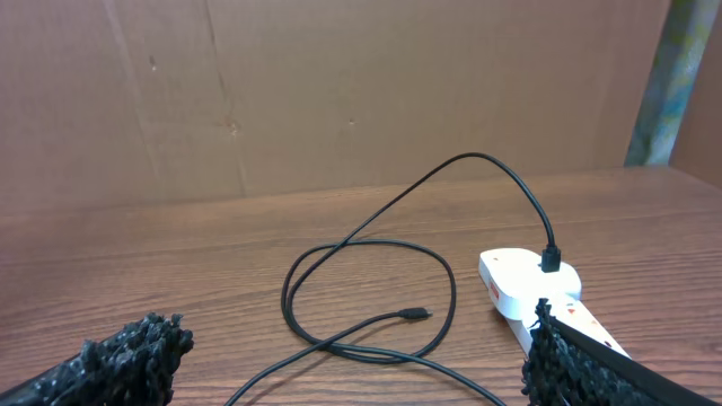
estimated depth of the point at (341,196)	61 cm
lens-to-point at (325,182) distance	64 cm
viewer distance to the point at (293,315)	37 cm
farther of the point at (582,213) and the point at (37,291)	the point at (582,213)
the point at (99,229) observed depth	57 cm
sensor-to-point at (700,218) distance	47 cm
